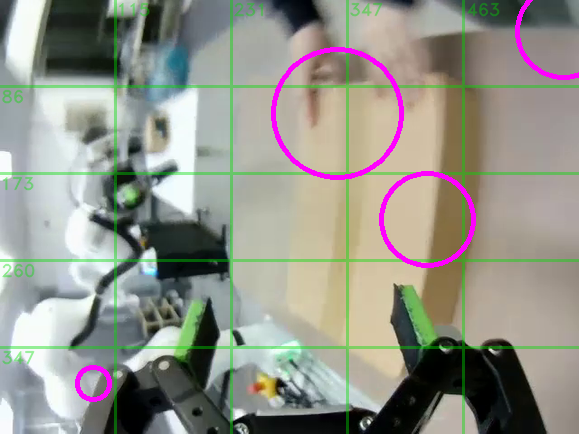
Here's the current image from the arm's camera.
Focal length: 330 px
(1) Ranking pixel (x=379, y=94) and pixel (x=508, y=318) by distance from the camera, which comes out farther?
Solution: pixel (x=379, y=94)
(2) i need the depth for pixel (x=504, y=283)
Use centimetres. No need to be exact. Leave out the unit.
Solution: 33
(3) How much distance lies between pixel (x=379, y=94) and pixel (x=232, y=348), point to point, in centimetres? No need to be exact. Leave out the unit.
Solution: 67
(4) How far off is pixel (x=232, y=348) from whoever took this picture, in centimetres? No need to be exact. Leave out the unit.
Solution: 77
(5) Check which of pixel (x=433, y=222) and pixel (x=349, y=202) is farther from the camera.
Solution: pixel (x=349, y=202)
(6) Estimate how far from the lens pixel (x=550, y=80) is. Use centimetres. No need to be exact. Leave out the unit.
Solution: 27
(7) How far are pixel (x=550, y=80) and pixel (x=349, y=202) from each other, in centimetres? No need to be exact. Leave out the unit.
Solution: 31
